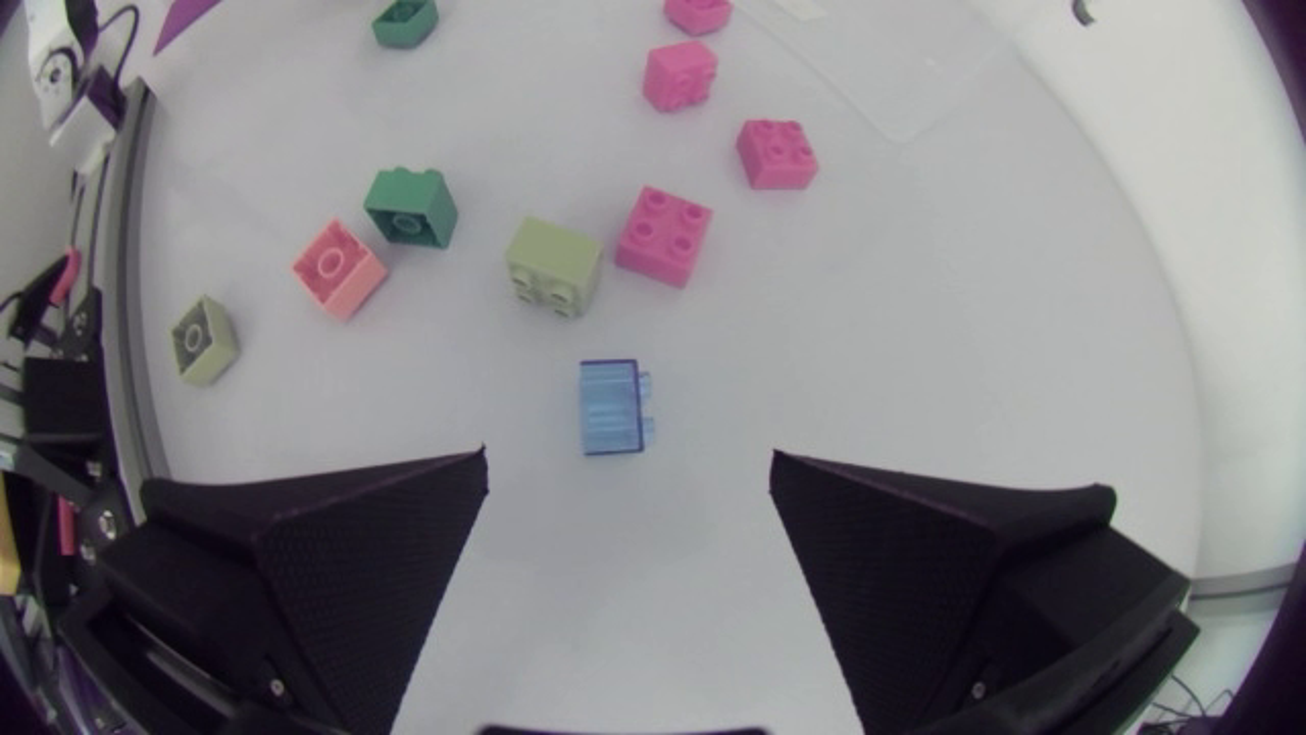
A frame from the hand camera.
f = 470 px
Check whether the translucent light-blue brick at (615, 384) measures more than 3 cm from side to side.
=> Nope.
